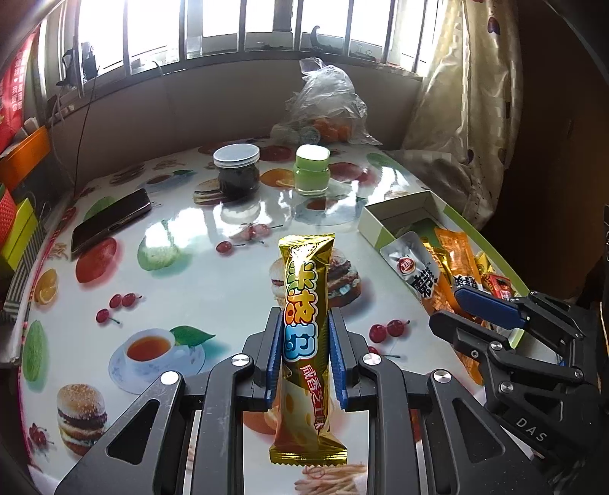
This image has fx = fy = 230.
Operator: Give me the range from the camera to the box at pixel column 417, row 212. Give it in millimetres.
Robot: ~334 millimetres
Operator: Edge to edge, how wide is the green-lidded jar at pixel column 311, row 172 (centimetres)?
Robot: ~5.1 centimetres
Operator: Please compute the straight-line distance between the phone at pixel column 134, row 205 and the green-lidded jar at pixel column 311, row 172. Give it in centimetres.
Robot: ~28.6 centimetres
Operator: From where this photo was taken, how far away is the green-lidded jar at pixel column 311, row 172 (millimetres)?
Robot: ~318 millimetres
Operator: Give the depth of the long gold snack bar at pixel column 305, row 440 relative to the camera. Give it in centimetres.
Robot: ~8.1 centimetres
